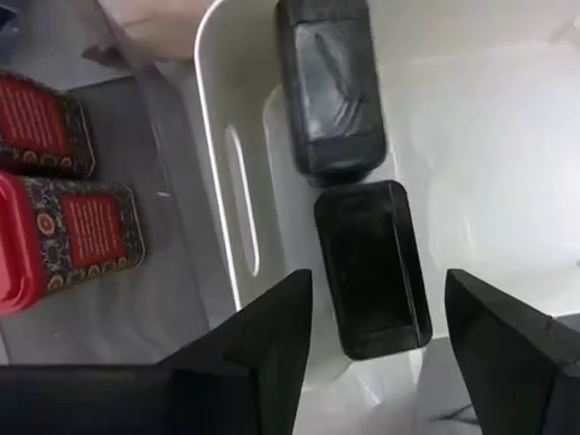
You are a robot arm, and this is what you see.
Question: Which way is the white bin located at column 544, row 158 from the hand, and how far along each of the hand's axes in millimeters?
Answer: Right: 95 millimeters, then up: 15 millimeters, then forward: 112 millimeters.

Question: Is the gripper to the left of the red boxy tin located at column 47, row 230 in the image?
Answer: No.

Question: gripper pushed 20 millimeters where it points... still short of the red boxy tin located at column 47, row 230?
Answer: Yes.

